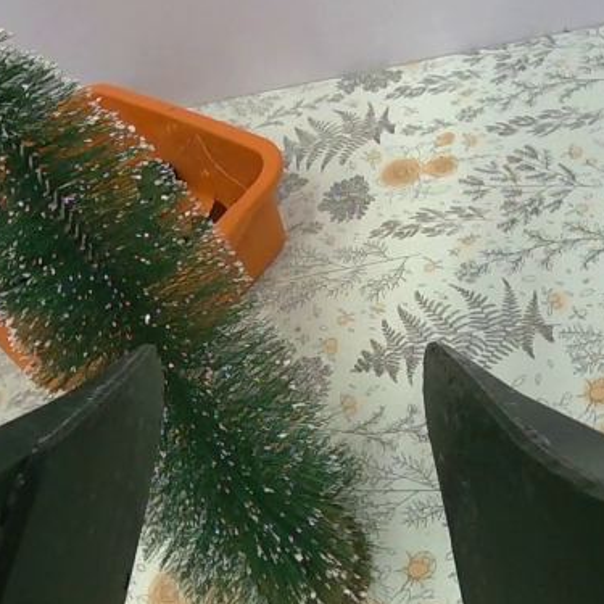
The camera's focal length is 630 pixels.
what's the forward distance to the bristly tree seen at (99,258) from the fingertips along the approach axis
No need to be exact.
88 mm.
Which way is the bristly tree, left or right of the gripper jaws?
Left.
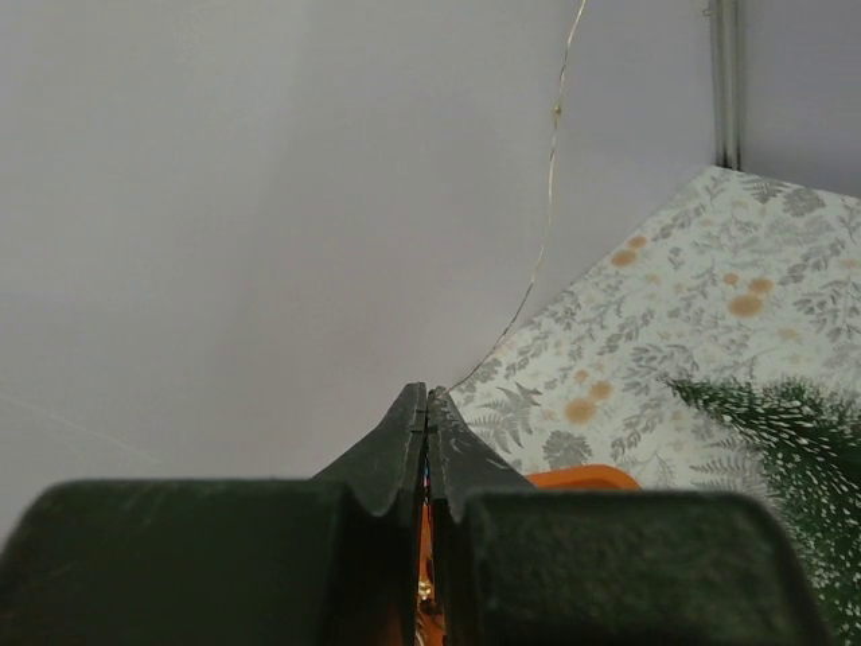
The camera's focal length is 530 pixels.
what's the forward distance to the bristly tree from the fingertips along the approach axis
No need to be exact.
41 mm.
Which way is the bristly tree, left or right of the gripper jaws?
Right.
